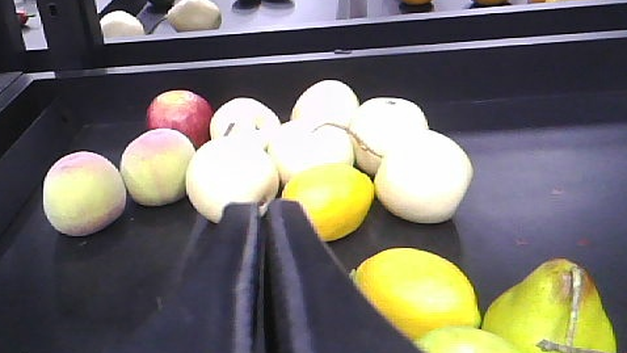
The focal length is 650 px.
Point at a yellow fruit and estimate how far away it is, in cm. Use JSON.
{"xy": [335, 193], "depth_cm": 55.0}
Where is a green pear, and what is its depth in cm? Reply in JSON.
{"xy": [554, 305], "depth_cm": 37.8}
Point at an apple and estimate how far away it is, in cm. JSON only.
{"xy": [180, 110], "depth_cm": 71.0}
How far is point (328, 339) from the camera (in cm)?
7.4
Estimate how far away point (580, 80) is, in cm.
77.1
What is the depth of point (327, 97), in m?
0.685
